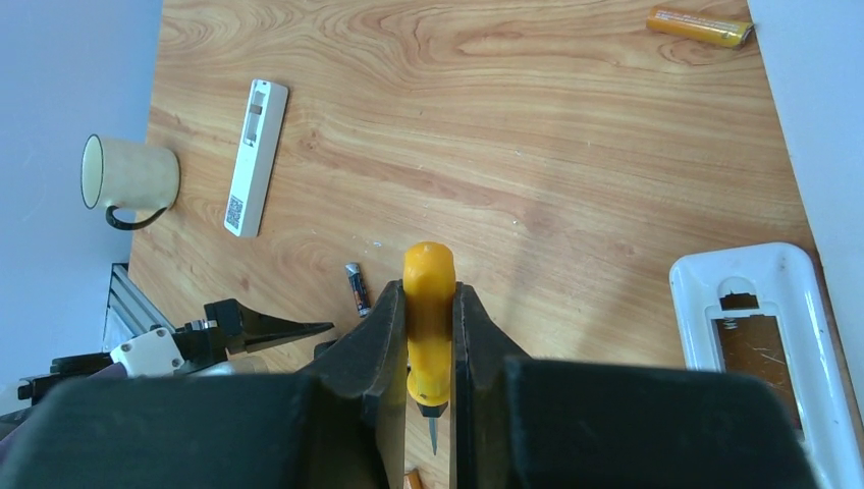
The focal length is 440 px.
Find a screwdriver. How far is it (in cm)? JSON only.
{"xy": [430, 272], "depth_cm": 12.4}
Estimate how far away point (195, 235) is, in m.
0.531
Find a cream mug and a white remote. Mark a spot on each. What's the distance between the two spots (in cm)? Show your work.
Cream mug: pixel (130, 170), depth ≈ 51.2 cm
White remote: pixel (268, 94), depth ≈ 39.5 cm
Difference across the image ≈ 21.2 cm
Depth difference = 51.2 − 39.5 = 11.7 cm
Distance = √(difference across the image² + depth difference²) = √(21.2² + 11.7²) = 24.2 cm
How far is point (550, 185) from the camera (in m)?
0.244
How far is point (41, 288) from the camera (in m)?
0.655
